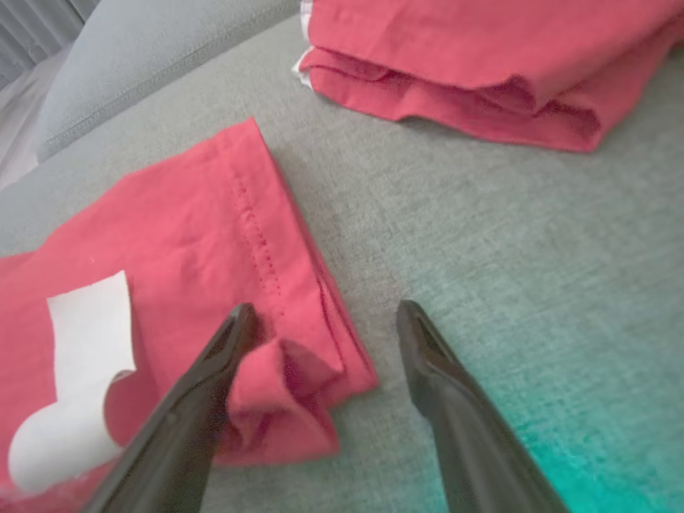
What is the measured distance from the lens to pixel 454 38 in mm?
123

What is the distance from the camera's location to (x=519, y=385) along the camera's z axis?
0.082 meters

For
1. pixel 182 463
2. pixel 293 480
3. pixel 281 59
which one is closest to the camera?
pixel 182 463

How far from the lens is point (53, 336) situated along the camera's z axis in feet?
0.351

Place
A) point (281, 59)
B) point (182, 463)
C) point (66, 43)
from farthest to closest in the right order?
point (66, 43), point (281, 59), point (182, 463)

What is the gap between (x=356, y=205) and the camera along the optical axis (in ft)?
0.406

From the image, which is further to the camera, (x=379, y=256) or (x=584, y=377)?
(x=379, y=256)

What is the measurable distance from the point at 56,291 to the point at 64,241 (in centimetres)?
2.9

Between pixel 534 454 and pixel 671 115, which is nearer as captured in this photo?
pixel 534 454

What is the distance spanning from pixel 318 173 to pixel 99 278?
0.290ft

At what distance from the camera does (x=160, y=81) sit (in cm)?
44.6

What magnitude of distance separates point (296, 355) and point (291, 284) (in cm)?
2.3

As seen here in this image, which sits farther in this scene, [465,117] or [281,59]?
[281,59]

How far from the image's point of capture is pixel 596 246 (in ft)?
0.309

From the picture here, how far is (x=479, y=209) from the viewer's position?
109mm

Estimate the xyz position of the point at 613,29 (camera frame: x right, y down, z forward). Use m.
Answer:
(0.072, -0.061, 0.099)

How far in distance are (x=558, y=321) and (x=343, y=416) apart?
58 millimetres

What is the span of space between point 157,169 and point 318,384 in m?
0.107

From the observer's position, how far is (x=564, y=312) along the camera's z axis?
8.8 centimetres

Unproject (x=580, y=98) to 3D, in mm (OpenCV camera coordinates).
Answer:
(67, -44, 104)

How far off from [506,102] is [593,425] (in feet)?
0.302

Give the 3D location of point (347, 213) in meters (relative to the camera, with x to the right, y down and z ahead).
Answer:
(0.002, -0.015, 0.123)

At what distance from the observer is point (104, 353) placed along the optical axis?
10.0 cm
